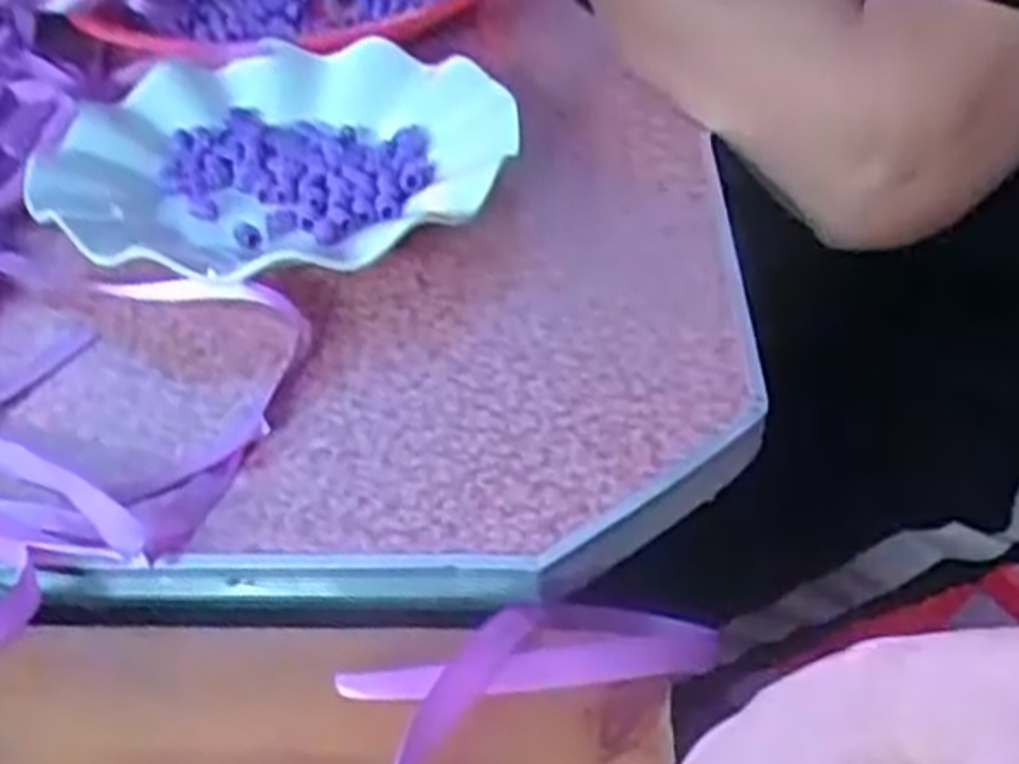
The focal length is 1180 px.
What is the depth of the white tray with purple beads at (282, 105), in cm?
47.6
